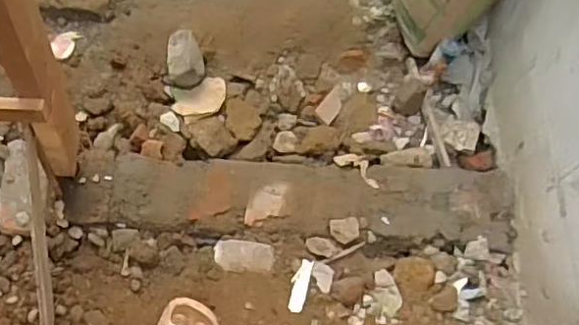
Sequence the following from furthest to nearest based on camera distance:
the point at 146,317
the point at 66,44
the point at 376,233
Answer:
the point at 66,44
the point at 376,233
the point at 146,317

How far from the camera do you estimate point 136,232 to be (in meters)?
1.373

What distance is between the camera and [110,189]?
140.0 cm

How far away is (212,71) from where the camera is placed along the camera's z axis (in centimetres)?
164.9

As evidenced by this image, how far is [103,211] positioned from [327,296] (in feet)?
1.787

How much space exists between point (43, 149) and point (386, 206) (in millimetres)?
784

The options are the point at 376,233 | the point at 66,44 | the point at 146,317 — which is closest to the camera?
the point at 146,317

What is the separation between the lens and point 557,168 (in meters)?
1.344

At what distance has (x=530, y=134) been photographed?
1.467m

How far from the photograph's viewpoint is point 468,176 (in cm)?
154.9

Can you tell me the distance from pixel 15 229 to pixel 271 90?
740 mm

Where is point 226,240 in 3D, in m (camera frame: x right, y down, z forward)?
(-0.146, 0.178, 1.400)

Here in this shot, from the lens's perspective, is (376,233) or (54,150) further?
(376,233)

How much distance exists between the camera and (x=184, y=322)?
3.744 feet

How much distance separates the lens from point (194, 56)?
5.223ft

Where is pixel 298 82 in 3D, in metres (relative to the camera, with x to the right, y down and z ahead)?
(0.021, -0.209, 1.670)

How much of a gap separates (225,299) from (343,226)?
0.326 m

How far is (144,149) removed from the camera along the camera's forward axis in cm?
150.8

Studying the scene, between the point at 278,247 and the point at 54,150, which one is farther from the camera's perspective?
the point at 278,247

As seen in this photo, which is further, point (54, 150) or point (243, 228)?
point (243, 228)

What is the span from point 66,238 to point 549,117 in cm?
108.1

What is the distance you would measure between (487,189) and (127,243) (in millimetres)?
861

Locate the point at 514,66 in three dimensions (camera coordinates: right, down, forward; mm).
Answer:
(527, -225, 1565)
